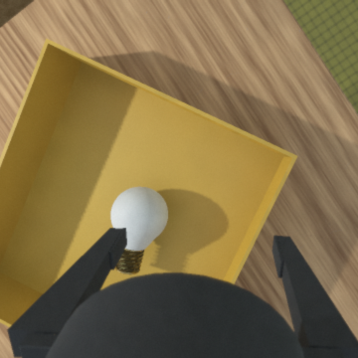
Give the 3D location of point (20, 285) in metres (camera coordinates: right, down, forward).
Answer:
(-0.177, 0.121, 0.397)

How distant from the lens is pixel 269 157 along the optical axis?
0.335 metres

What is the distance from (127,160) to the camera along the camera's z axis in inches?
14.38

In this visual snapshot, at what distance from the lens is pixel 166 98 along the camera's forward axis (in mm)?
289

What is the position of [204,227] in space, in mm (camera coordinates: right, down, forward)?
(28, 52, 355)

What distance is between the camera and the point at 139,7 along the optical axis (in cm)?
35.2

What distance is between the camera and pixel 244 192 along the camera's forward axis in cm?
34.3

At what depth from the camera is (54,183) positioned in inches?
15.12

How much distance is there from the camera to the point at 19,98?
1.268 ft

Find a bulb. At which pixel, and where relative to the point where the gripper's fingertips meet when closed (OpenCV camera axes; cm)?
(139, 224), offset (-4.7, 0.8, 12.9)

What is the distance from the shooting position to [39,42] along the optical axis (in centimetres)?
37.6

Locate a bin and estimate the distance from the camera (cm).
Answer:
[100,156], 37.1 cm

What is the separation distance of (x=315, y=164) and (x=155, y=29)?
0.218 metres
